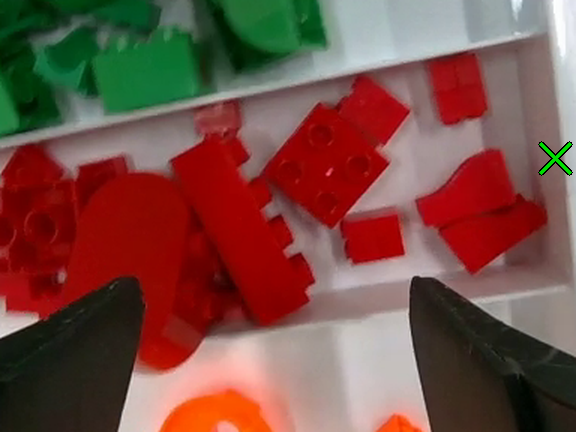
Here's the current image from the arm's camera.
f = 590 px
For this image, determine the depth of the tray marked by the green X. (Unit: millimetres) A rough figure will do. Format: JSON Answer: {"estimate_mm": 179}
